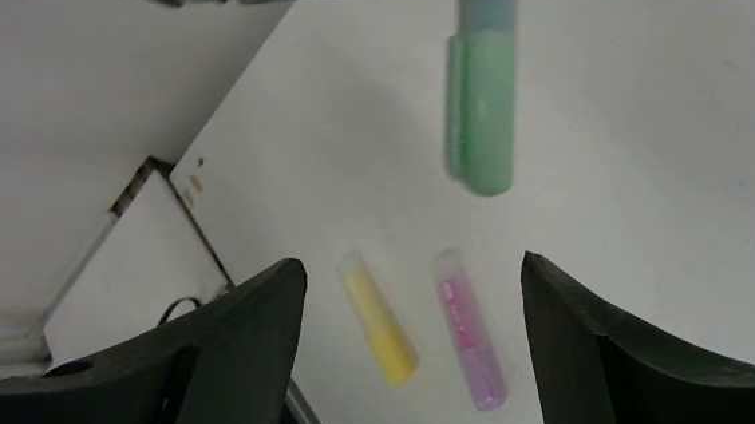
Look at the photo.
Operator: What forward advance puts the fingertips level with the pink marker near (477, 356)?
(A) 4 inches
(B) 3 inches
Robot: (B) 3 inches
Operator: fingertips to the yellow marker near (391, 347) under 20 inches?
(A) Yes
(B) No
Robot: (A) Yes
Operator: Which way must you shift to be aligned with the pink marker near (477, 356): left or right?
(A) right
(B) left
Robot: (A) right
